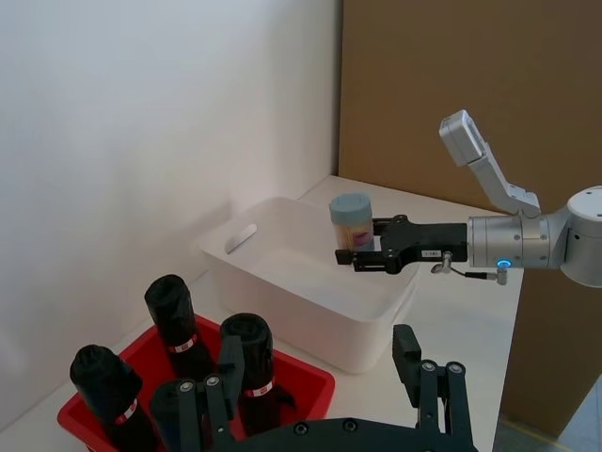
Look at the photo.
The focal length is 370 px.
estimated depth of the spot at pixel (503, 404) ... 42 in.
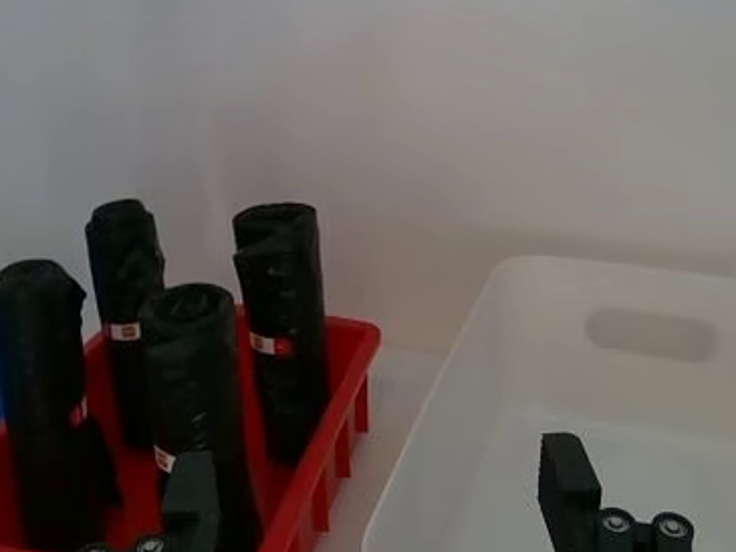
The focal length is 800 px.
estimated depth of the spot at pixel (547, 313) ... 20 in.
